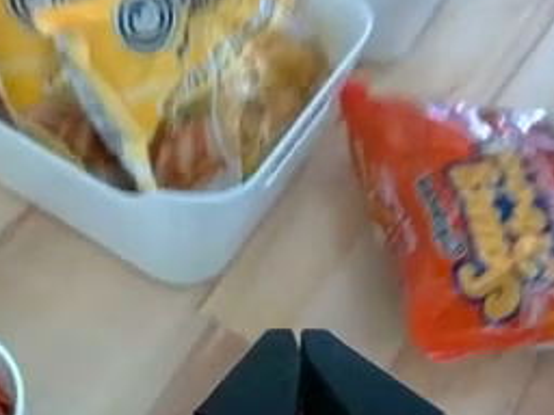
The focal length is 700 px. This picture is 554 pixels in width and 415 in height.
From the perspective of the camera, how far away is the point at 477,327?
0.904 feet

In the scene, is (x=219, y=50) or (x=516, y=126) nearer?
(x=219, y=50)

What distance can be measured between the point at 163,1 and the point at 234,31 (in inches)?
1.68

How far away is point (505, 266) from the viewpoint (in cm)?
28.7

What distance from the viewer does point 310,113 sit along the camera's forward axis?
28.6 cm

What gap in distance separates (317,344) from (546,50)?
1.322 feet

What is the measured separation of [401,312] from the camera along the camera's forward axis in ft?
1.06

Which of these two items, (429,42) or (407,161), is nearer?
(407,161)

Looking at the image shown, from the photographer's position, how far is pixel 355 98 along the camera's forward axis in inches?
13.64

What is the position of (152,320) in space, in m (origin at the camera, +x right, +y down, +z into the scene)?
(-0.054, 0.049, 0.299)

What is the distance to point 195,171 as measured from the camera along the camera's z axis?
0.903 feet

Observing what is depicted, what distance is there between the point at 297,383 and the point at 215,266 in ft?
0.73

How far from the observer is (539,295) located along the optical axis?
287 mm

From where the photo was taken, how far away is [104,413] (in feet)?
0.89

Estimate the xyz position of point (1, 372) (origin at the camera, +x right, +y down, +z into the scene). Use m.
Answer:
(-0.084, 0.050, 0.204)

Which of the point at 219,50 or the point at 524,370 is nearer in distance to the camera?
the point at 219,50

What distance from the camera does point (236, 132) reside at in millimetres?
285

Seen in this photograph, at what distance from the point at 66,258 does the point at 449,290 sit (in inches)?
6.47

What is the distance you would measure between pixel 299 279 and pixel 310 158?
73 millimetres

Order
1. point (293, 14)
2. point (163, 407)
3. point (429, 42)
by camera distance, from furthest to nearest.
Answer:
point (429, 42), point (293, 14), point (163, 407)

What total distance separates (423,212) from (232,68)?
0.328ft

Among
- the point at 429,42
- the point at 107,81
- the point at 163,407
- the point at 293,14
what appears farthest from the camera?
the point at 429,42

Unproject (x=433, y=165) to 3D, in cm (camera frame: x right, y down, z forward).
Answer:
(6.8, -1.8, 31.4)
